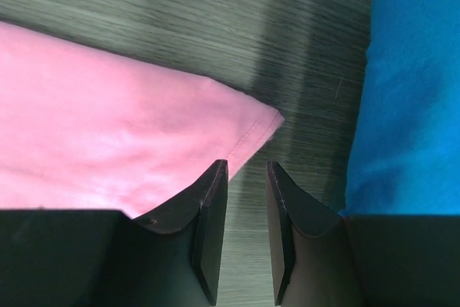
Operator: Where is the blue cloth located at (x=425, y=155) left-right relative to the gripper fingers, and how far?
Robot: Right 65 mm
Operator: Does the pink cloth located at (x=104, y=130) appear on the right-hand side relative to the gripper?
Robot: No
